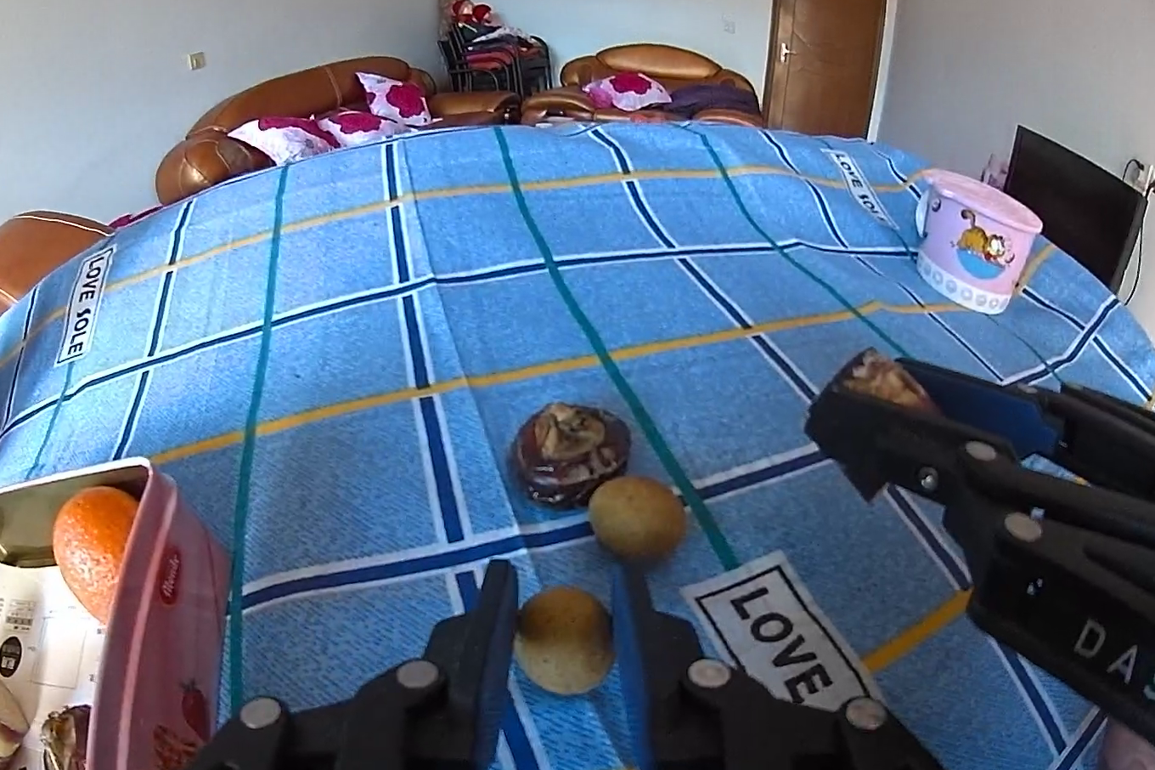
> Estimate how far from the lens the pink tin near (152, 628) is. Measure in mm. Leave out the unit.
93
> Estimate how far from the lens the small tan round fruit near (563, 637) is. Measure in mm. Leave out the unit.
114
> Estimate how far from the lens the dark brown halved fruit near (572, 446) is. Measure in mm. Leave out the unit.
157
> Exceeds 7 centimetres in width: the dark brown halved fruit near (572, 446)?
No
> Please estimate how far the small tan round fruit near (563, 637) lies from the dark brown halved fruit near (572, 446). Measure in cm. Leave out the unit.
6.2
